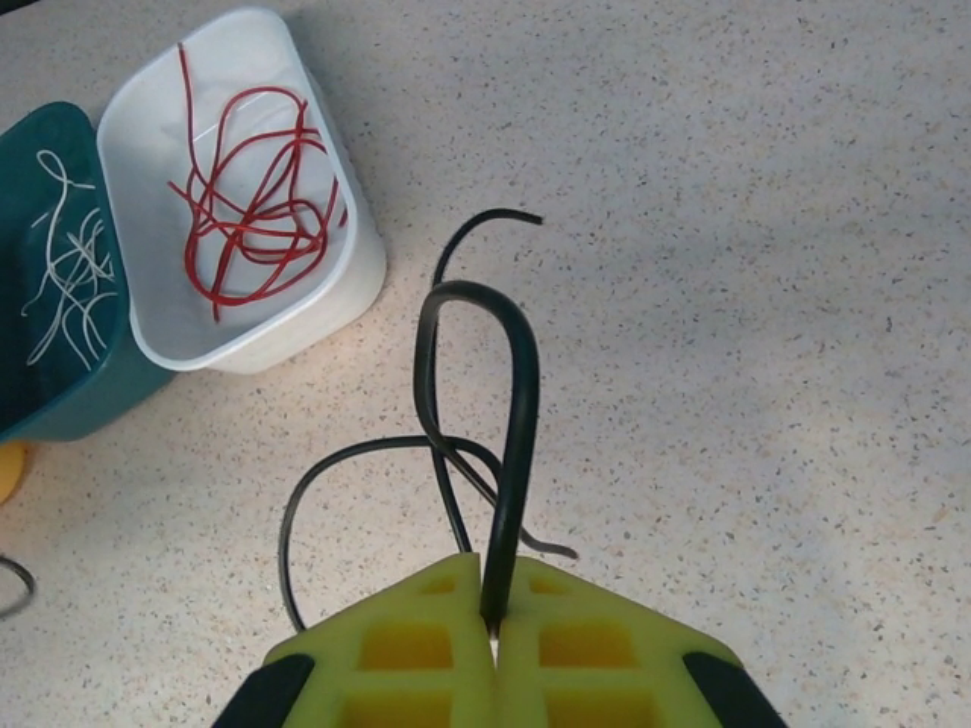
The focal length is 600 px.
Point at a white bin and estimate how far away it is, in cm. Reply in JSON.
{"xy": [245, 49], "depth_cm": 42.8}
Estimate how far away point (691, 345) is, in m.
0.322
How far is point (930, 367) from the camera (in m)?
0.285
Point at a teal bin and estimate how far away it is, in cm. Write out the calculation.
Pixel: (49, 332)
Edge pixels: (87, 119), (87, 434)
Span in the image = 434 − 119 = 315 px
Actual span ≈ 22.7 cm
Distance from the camera = focal length × actual span / span in the image = 600 × 22.7 / 315 = 43.2 cm
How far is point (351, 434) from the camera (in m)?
0.372
